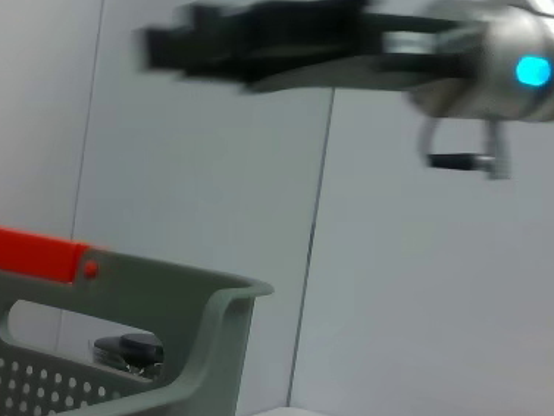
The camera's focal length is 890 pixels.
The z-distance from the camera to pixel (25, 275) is 49.1 cm.
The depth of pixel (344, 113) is 98.0 cm.
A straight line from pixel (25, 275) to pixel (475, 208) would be 54.8 cm long.
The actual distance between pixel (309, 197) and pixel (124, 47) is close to 35.0 cm.
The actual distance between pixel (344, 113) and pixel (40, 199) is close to 44.2 cm.
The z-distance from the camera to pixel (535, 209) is 89.8 cm.
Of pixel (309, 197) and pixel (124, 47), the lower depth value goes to pixel (124, 47).
